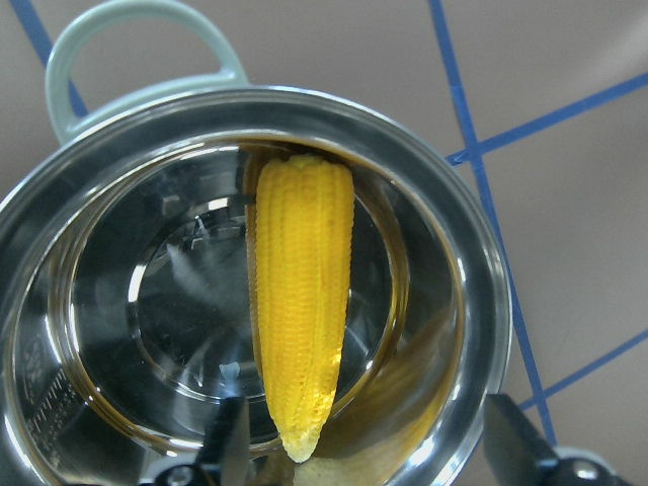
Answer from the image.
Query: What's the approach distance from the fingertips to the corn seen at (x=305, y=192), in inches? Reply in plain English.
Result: The approach depth from the fingertips to the corn seen at (x=305, y=192) is about 2.7 inches.
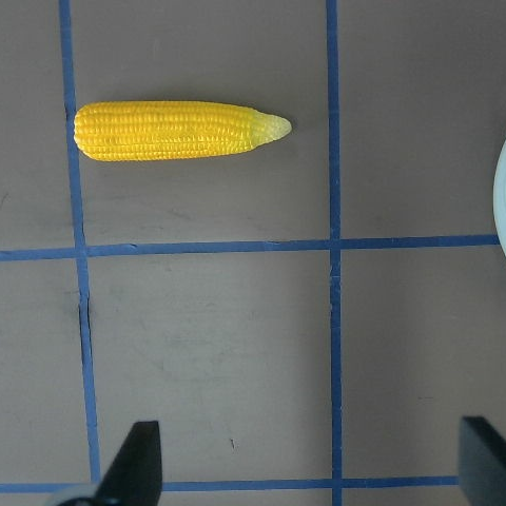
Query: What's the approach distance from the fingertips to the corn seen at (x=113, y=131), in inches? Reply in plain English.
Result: The approach depth from the fingertips to the corn seen at (x=113, y=131) is about 10.3 inches.
